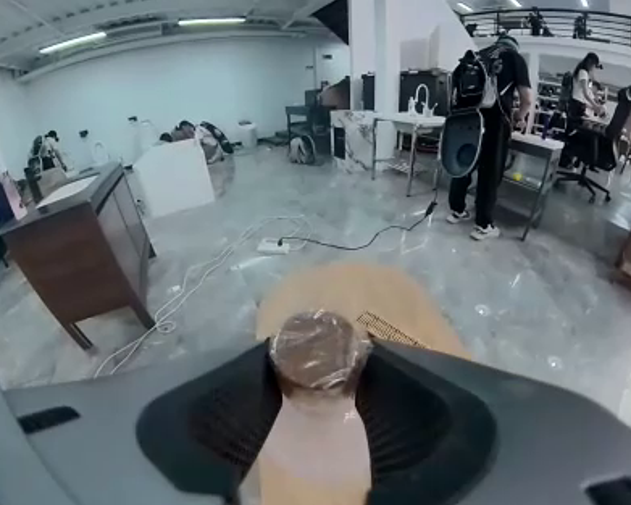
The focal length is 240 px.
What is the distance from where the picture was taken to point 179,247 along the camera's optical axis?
1.911 meters

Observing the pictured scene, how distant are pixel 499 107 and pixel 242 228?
7.342 ft

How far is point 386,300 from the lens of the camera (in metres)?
0.722

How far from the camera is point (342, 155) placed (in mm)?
3314

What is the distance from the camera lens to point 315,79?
561.9 cm

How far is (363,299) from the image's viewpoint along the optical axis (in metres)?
0.739

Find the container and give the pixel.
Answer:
[318, 347]

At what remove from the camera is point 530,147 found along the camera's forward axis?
1.398m

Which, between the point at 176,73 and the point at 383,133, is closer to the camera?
the point at 383,133

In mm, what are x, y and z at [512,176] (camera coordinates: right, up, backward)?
(1706, 615, -1694)

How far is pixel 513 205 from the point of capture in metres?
1.828

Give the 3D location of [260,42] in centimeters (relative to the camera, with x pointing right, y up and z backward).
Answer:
(-135.9, 502.0, -456.3)

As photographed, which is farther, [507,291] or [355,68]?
[355,68]

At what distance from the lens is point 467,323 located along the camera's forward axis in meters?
1.177

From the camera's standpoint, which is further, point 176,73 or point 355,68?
point 176,73

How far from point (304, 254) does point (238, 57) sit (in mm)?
5632

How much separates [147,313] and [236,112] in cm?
562.5

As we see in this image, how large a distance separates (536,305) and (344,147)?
9.519 feet
